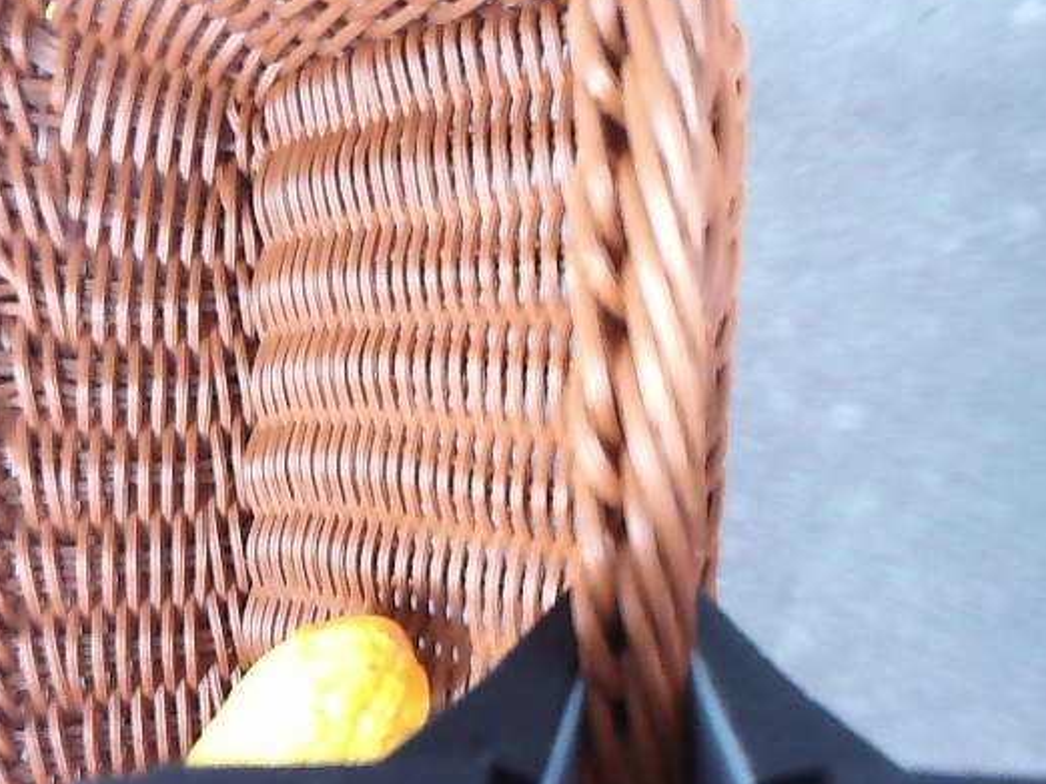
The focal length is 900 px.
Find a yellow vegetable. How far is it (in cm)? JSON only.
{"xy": [337, 692], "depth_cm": 16.9}
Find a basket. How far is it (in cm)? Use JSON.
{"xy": [363, 221], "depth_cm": 21.2}
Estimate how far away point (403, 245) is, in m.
0.20
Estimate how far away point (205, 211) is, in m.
0.24
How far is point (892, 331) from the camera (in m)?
0.35
